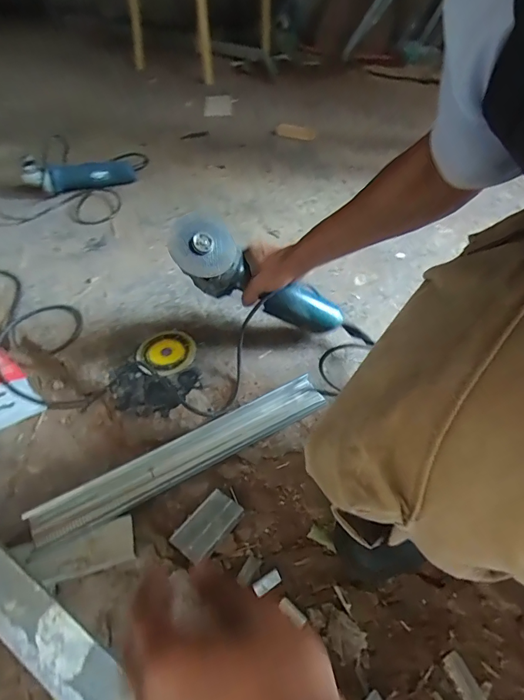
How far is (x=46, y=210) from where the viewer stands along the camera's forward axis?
984mm

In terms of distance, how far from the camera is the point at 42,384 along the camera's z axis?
2.267ft

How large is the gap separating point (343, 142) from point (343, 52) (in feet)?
3.90

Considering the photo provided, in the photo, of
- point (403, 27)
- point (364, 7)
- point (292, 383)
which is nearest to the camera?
point (292, 383)

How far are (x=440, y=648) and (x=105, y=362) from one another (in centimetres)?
58.9

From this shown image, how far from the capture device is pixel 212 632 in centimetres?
19.7

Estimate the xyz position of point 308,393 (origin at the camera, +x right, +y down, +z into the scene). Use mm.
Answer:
(70, 66, 617)

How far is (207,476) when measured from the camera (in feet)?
1.88

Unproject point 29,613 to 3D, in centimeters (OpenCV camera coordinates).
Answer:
(-22.8, 25.8, 40.3)

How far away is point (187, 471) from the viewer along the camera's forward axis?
0.54 metres

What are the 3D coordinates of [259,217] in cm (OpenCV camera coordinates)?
(-0.5, -30.7, 95.7)

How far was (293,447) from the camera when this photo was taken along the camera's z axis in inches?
22.82

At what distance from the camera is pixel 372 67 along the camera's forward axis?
5.990 ft

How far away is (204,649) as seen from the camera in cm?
19.0

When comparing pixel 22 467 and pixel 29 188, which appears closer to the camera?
pixel 22 467

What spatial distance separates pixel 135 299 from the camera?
77.5 centimetres

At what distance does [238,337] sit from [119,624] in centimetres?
42.2

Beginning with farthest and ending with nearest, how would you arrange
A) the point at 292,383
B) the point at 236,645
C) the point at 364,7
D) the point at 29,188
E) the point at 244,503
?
1. the point at 364,7
2. the point at 29,188
3. the point at 292,383
4. the point at 244,503
5. the point at 236,645

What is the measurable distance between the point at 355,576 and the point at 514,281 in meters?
0.46

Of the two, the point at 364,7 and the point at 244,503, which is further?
the point at 364,7

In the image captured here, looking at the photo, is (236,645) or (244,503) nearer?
(236,645)

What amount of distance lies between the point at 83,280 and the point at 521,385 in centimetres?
81.7
